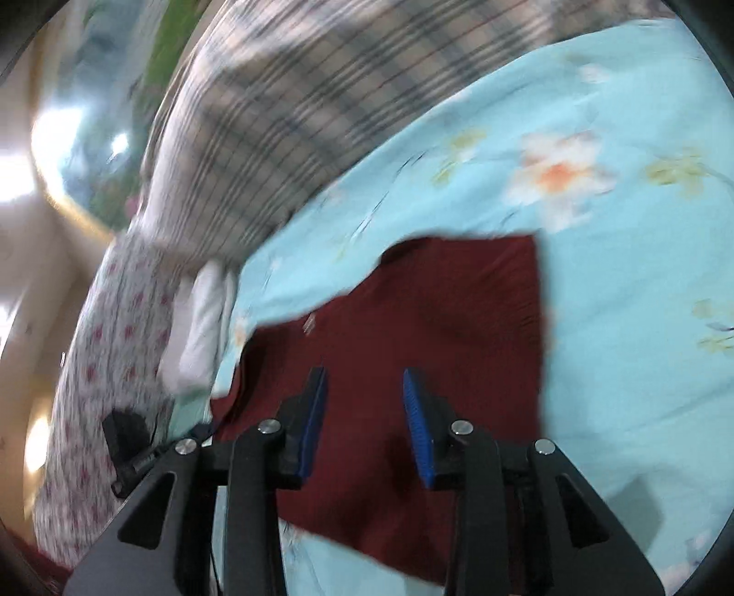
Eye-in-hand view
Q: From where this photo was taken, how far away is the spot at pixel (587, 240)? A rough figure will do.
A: 14 centimetres
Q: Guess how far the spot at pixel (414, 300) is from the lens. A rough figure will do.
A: 23 centimetres
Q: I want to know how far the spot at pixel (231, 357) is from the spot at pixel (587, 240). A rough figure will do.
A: 61 centimetres
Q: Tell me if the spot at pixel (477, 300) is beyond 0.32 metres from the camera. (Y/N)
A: N
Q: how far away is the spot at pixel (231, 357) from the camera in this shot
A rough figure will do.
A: 54 centimetres
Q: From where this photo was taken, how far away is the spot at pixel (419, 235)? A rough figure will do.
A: 26 centimetres
